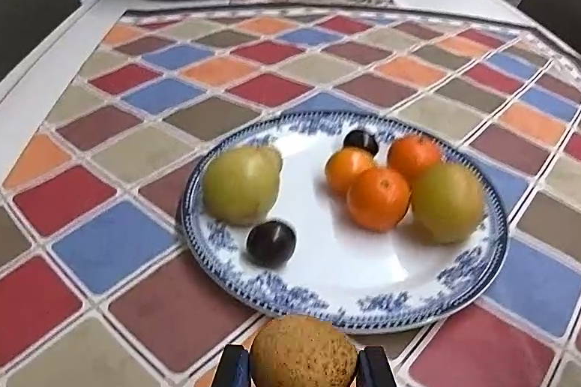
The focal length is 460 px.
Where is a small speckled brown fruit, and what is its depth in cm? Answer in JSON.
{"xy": [301, 364], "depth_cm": 10.6}
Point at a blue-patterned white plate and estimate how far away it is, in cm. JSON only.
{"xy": [347, 276], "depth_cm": 26.9}
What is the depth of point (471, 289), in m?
0.251
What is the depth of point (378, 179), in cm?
28.2
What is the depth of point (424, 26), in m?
0.631
